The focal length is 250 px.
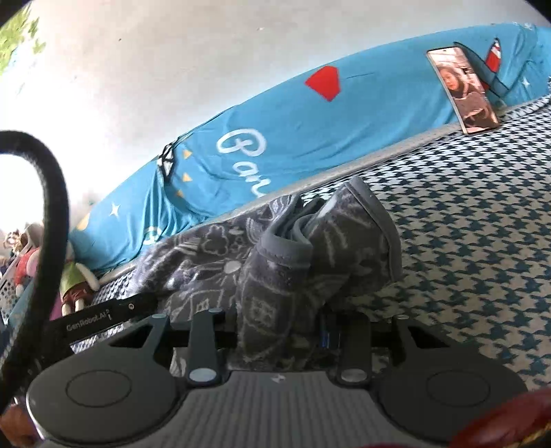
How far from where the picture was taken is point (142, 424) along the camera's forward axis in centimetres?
3.6

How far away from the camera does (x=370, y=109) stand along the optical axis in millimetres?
353

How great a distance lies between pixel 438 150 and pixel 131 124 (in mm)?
614

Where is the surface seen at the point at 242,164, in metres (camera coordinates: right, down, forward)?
(-0.059, -0.127, 0.430)

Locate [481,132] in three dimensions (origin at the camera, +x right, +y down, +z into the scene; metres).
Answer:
(0.323, -0.166, 0.282)

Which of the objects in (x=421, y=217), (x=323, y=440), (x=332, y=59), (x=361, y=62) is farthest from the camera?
(x=332, y=59)

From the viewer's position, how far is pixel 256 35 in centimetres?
36.6

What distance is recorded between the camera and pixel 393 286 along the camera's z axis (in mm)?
215

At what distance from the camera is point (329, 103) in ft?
1.196

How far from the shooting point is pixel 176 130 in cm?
48.9

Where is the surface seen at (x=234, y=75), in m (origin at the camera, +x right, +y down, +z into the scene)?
(-0.081, -0.311, 0.418)

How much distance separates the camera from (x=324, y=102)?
365mm

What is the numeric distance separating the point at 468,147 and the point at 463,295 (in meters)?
0.240

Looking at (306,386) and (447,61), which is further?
(447,61)

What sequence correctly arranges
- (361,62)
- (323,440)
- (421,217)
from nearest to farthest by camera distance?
(323,440) < (421,217) < (361,62)

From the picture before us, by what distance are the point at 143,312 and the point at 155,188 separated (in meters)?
0.386

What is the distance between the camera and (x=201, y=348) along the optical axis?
2.66 inches

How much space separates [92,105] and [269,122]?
461 millimetres

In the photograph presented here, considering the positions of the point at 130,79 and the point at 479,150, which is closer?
the point at 479,150

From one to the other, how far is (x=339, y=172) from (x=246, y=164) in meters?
0.159

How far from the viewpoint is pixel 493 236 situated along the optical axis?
183 mm

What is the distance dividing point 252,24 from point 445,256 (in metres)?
0.486
